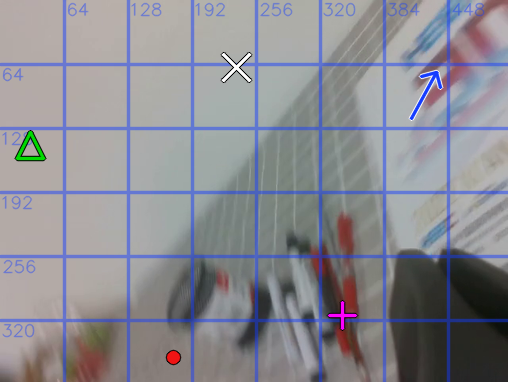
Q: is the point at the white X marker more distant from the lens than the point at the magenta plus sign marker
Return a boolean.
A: true
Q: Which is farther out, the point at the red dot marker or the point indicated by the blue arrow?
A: point at the red dot marker
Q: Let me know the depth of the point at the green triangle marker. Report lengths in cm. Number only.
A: 79.2
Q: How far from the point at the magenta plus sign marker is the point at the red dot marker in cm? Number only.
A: 33.3
